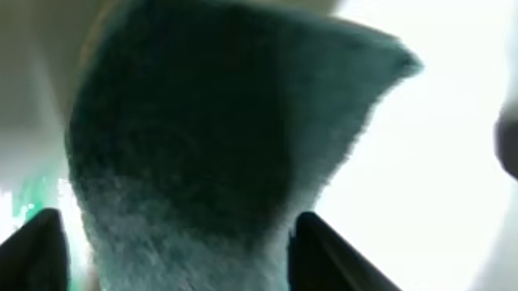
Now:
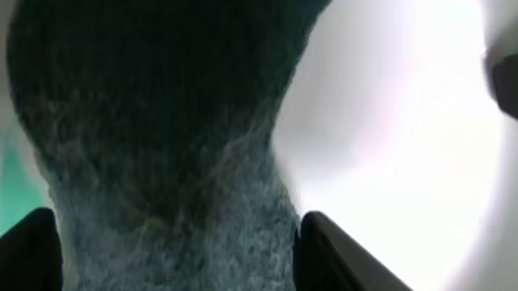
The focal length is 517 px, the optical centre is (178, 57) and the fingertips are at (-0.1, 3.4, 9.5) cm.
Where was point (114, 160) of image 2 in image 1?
[181, 243]
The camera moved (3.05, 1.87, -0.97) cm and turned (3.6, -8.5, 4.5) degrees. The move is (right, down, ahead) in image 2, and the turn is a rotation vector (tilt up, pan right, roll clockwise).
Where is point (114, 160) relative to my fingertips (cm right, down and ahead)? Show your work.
Same point in image 1: (181, 243)
Lens distortion: small
Without the rotation = (181, 243) rotated by (-3.6, 8.5, -4.5) degrees = (276, 280)
Disparity in x = 276 - 114 = 162 px
Pixels from centre = 276 - 178 = 98 px
Depth = (focal length * move right - pixels from centre * move ahead) / disparity = (517 * 3.05 - 98 * (-0.97)) / 162 = (1576.85 - (-95.06)) / 162 = 1671.91 / 162 = 10.3 cm
Right of the camera = (x - centre x) * depth / focal length = (114 - 178) * 10.3 / 517 = -1.3 cm
Down from the camera = (y - centre y) * depth / focal length = (160 - 57) * 10.3 / 517 = 2.1 cm
From the fingertips = (right, down, depth) - fingertips = (-1.3, 2.1, 10.3) - (-0.1, 3.4, 9.5) = (-1.2, -1.3, 0.8) cm
Between the fingers? maybe
